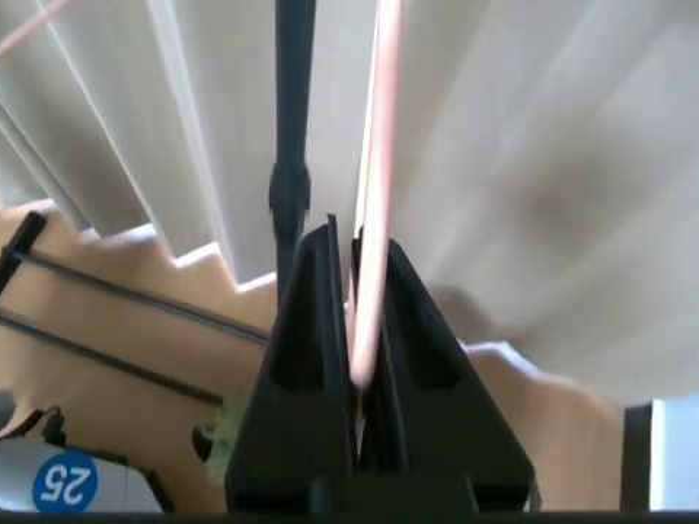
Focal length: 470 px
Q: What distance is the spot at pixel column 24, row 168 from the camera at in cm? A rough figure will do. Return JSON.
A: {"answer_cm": 97}
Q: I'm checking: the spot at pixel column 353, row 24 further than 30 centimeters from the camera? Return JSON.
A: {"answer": true}
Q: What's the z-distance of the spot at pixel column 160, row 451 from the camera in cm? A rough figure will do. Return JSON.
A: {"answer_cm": 98}
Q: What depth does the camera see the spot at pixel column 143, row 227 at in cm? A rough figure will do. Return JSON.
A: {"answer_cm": 113}
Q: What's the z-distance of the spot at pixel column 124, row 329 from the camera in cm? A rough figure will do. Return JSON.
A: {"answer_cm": 105}
